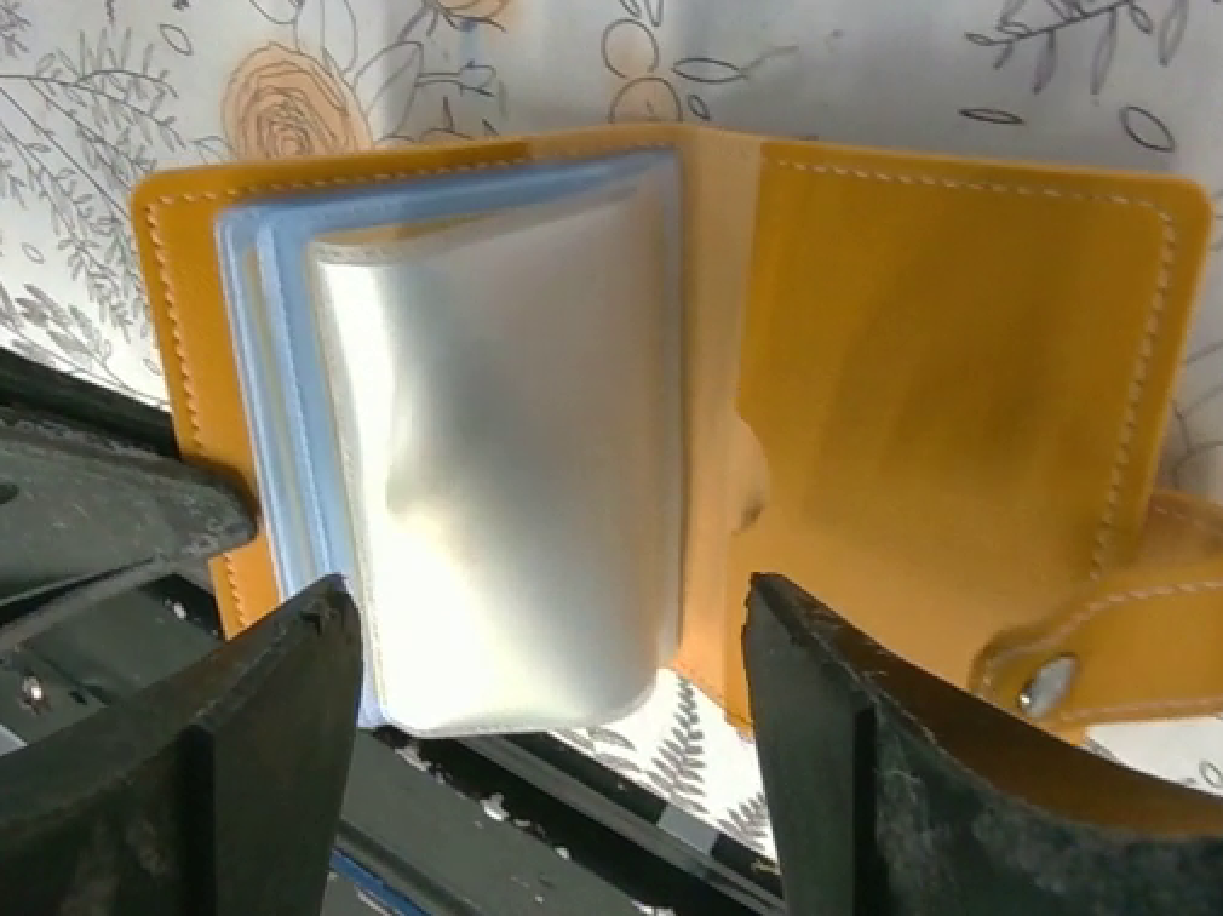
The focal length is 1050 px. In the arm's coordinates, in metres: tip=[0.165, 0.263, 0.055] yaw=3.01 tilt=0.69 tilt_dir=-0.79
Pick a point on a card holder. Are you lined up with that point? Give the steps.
Card holder: at (936, 299)
Going straight down, the gripper lands at: (618, 539)
Gap right in the picture ≈ 0.038 m
Gap up in the picture ≈ 0.040 m
Picture right, in the arm's axes = (cos(yaw), sin(yaw)) = (cos(3.01), sin(3.01)) = (-0.991, 0.131)
Picture up, in the arm's axes = (-sin(yaw), cos(yaw)) = (-0.131, -0.991)
Move = gap right · picture right + gap up · picture up = 0.038 · (-0.991, 0.131) + 0.040 · (-0.131, -0.991) = (-0.043, -0.035) m
Target = tip + move = (0.165, 0.263) + (-0.043, -0.035) = (0.122, 0.228) m
Distance to move = √((-0.043)² + (-0.035)²) = 0.055 m
Lined up (within 0.02 m)? 0.055 ≥ 0.02, so no
